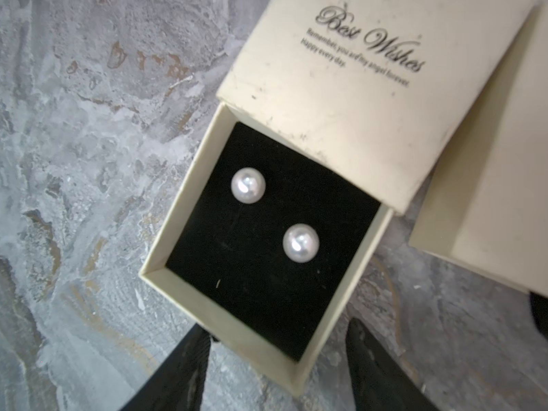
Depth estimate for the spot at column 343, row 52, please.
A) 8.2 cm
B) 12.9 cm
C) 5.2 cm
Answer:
A
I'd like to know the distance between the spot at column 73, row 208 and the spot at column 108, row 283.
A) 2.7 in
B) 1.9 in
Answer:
B
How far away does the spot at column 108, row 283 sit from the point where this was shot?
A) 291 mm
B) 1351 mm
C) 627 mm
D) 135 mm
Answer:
D
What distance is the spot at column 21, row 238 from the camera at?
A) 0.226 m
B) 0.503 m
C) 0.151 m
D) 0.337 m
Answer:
C
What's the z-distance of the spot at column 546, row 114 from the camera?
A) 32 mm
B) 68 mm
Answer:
B
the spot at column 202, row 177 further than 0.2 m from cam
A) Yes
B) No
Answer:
B
